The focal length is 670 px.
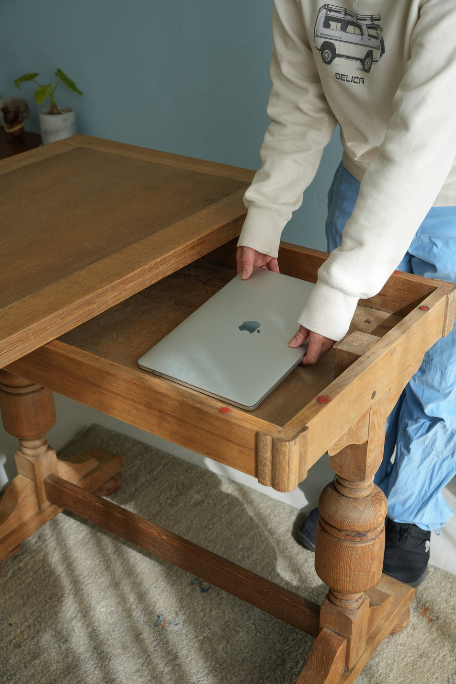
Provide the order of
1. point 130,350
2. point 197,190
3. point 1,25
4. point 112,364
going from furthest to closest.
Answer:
point 1,25, point 197,190, point 130,350, point 112,364

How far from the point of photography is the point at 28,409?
50.8 inches

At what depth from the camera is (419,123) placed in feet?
2.56

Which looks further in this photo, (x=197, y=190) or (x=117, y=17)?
(x=117, y=17)

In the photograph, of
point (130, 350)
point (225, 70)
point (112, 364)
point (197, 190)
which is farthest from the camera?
point (225, 70)

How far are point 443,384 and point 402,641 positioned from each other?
0.46 metres

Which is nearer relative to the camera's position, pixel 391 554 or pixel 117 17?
pixel 391 554

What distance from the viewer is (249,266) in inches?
41.5

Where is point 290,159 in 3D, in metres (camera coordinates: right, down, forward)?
(0.10, -0.30, 1.08)

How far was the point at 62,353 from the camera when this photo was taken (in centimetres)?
83

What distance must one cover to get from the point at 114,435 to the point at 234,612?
617mm

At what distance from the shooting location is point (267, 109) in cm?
113

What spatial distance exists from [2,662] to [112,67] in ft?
6.25

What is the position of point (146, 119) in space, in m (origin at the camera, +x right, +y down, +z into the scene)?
(-0.28, -0.77, 2.32)

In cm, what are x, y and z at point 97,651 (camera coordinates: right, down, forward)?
(-23, 54, 115)

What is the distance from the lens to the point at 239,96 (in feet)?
6.75

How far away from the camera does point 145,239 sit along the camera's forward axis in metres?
1.00

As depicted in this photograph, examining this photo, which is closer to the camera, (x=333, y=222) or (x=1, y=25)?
(x=333, y=222)

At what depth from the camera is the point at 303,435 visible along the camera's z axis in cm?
67

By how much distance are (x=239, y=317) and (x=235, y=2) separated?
4.42 feet

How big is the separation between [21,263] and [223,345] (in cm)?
30

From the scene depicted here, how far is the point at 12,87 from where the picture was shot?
2.67m

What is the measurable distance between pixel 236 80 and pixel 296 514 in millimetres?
1324
